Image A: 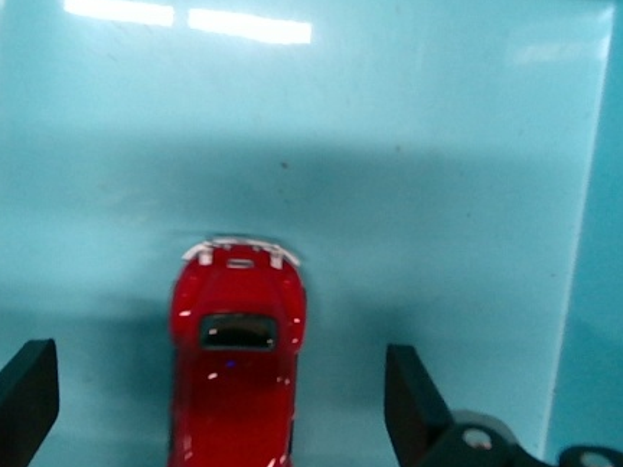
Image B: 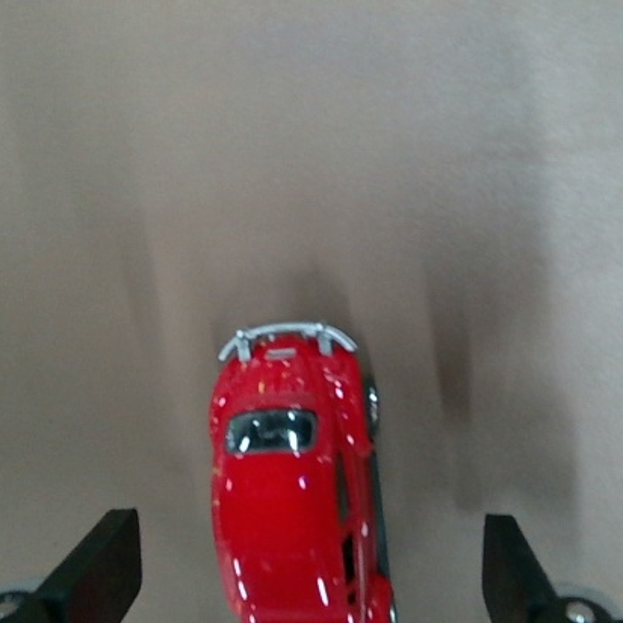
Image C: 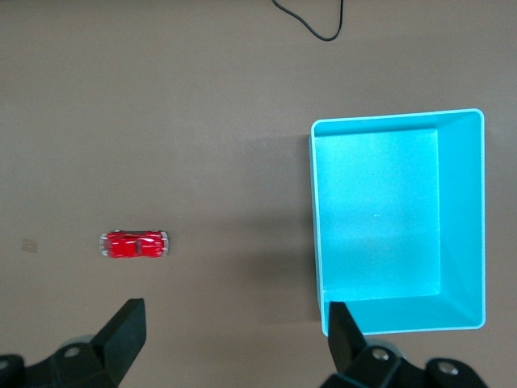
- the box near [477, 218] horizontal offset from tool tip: Right by 33 cm.
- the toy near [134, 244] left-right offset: Left by 20 cm.
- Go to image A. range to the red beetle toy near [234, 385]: 17 cm.
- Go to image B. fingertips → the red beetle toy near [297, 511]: 2 cm.
